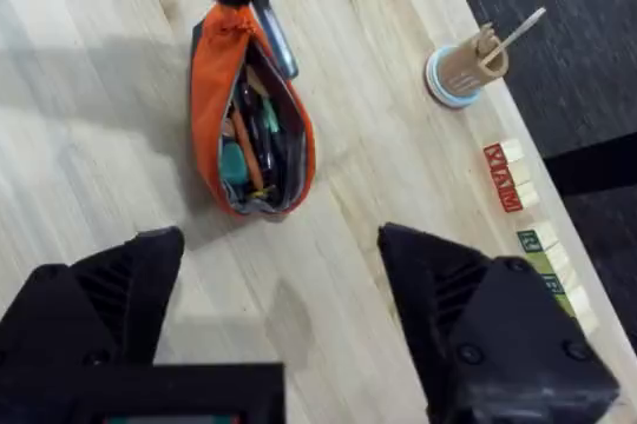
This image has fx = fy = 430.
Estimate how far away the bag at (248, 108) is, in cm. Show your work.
True span ≈ 10.7 cm
Opposite edges: (191, 111), (302, 106)
Span in the image = √((302 − 191)² + (111 − 106)²) = 111 px
Distance from the camera = focal length × true span ÷ span in the image = 430 × 10.7 ÷ 111 = 41.5 cm
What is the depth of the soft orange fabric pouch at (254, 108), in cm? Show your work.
True span ≈ 10.7 cm
Opposite edges: (191, 111), (302, 106)
Span in the image = √((302 − 191)² + (111 − 106)²) = 111 px
Distance from the camera = focal length × true span ÷ span in the image = 430 × 10.7 ÷ 111 = 41.5 cm
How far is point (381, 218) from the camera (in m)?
0.512
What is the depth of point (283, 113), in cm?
43.4
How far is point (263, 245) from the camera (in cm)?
46.5
